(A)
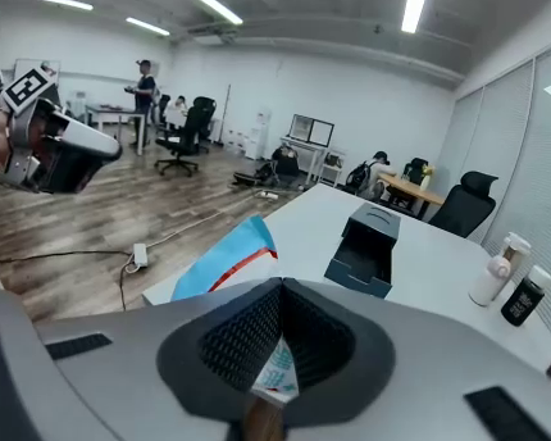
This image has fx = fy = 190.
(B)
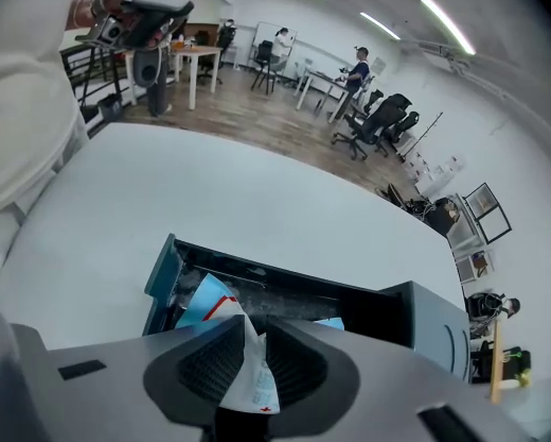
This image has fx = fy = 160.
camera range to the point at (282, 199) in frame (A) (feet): 8.7
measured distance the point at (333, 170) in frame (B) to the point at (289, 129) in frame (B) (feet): 2.8
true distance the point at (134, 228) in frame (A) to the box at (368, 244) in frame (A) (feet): 5.4
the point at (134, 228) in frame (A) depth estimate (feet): 4.6
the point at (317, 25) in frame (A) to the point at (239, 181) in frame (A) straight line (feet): 12.2
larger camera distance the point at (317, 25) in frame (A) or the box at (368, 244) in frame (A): point at (317, 25) in frame (A)
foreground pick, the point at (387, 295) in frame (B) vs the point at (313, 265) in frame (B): point at (387, 295) in frame (B)
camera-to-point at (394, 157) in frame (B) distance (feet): 11.5
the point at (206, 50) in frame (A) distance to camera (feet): 13.2
